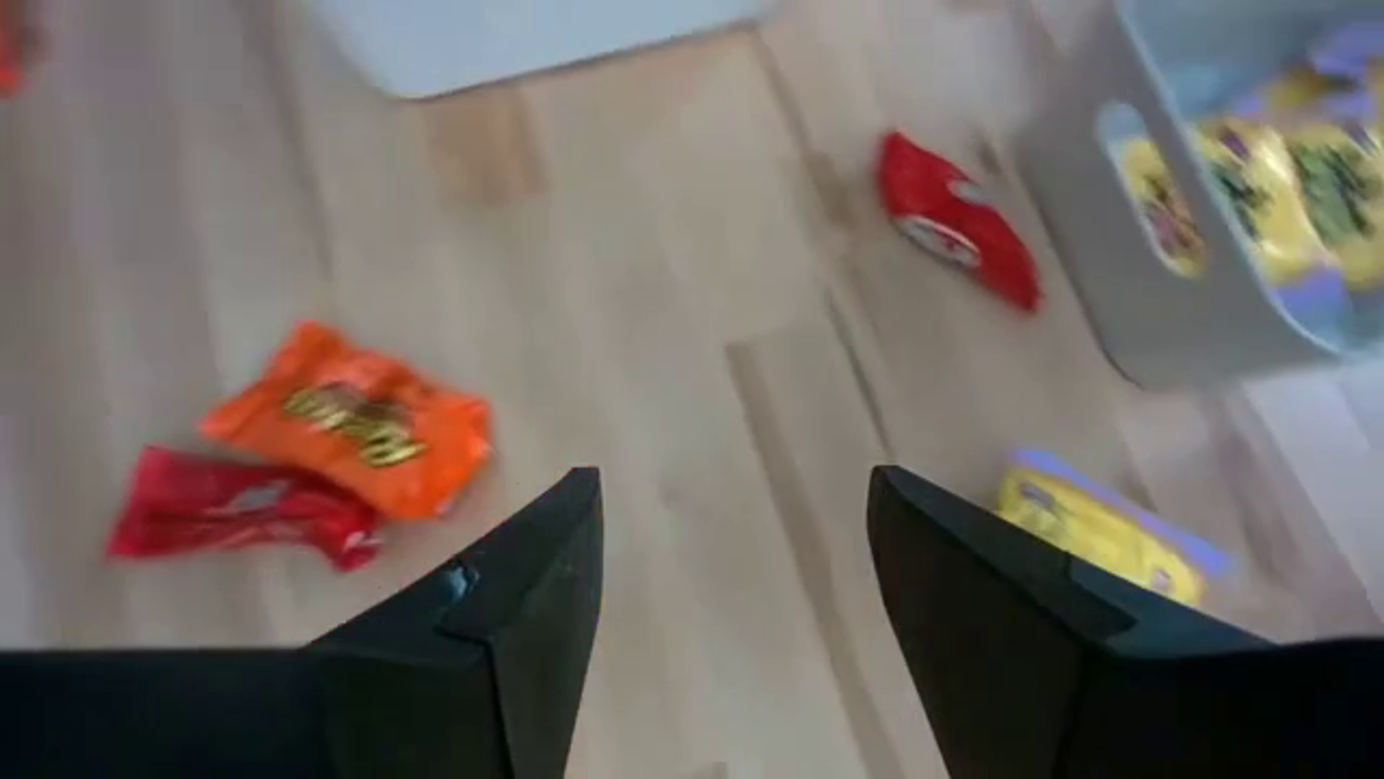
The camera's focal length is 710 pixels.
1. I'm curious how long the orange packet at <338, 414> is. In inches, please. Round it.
About 3 in.
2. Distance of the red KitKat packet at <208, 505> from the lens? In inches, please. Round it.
About 9 in.
